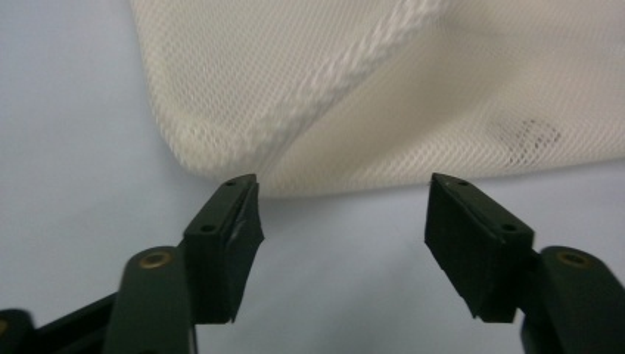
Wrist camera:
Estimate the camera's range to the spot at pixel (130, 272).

64 millimetres

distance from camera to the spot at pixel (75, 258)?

143 millimetres

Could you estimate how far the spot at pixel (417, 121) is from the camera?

200 millimetres

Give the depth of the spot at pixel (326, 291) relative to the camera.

156 millimetres

